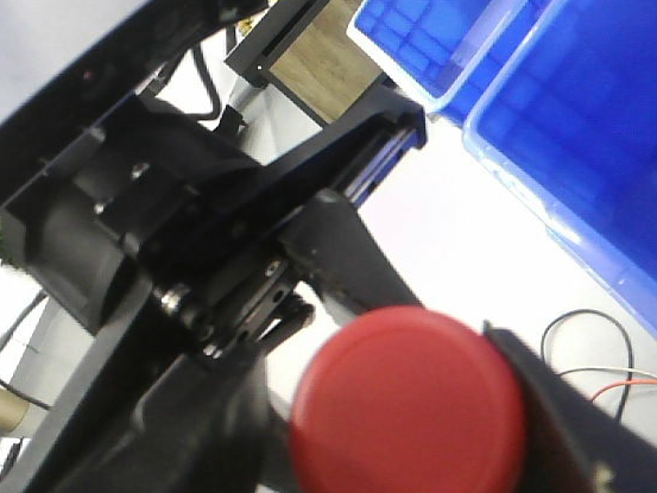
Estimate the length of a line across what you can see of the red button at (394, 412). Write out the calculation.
True span ≈ 3.6 cm
Edges: (292, 412), (523, 412)
Apparent span = 523 - 292 = 231 px
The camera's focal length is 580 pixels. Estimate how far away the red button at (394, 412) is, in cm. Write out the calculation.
Distance from the camera = focal length · true span / apparent span = 580 · 3.6 / 231 = 9.0 cm
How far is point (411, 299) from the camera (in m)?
0.145
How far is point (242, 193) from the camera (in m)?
0.156
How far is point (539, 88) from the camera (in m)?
0.440
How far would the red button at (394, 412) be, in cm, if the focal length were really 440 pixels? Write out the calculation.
Distance from the camera = focal length · true span / apparent span = 440 · 3.6 / 231 = 6.9 cm
